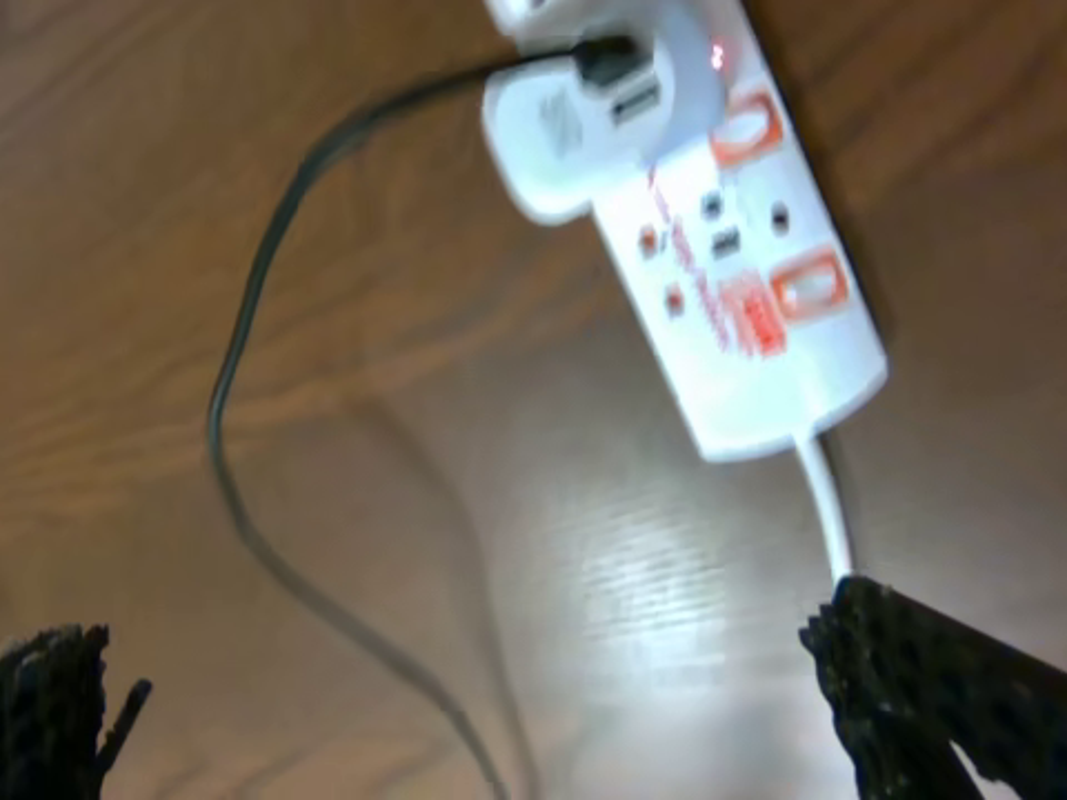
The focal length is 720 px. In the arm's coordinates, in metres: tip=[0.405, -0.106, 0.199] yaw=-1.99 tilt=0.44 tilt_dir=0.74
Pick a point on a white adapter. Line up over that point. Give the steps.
White adapter: pixel (585, 123)
Spot straight below the gripper: (647, 361)
Gap right in the picture ≈ -0.016 m
Gap up in the picture ≈ 0.082 m
Picture right, in the arm's axes = (cos(yaw), sin(yaw)) = (cos(-1.99), sin(-1.99)) = (-0.407, -0.913)
Picture up, in the arm's axes = (-sin(yaw), cos(yaw)) = (0.913, -0.407)
Move = gap right × picture right + gap up × picture up = -0.016 × (-0.407, -0.913) + 0.082 × (0.913, -0.407) = (0.081, -0.019) m
Target = tip + move = (0.405, -0.106) + (0.081, -0.019) = (0.486, -0.125) m
Length of the move = √(0.081² + (-0.019)²) = 0.083 m
Lined up before moving (within 0.02 m)? 0.083 ≥ 0.02, so no
